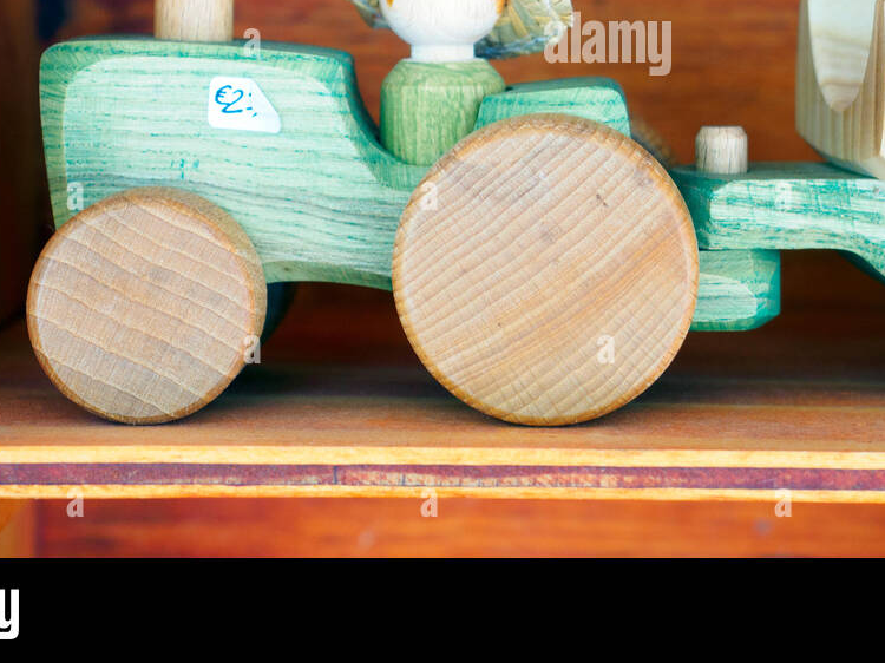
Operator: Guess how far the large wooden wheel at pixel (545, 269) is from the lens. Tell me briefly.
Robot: The large wooden wheel at pixel (545, 269) has a depth from the camera of 35.5 centimeters.
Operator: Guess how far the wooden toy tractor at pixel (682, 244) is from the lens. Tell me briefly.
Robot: The wooden toy tractor at pixel (682, 244) has a depth from the camera of 35.7 centimeters.
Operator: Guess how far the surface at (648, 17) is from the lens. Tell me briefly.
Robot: The surface at (648, 17) has a depth from the camera of 46.0 centimeters.
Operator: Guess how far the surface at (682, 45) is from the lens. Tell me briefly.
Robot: The surface at (682, 45) has a depth from the camera of 46.1 centimeters.
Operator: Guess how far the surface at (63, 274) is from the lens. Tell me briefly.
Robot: The surface at (63, 274) has a depth from the camera of 36.3 centimeters.
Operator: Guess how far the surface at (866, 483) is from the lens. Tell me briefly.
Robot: The surface at (866, 483) has a depth from the camera of 35.3 centimeters.
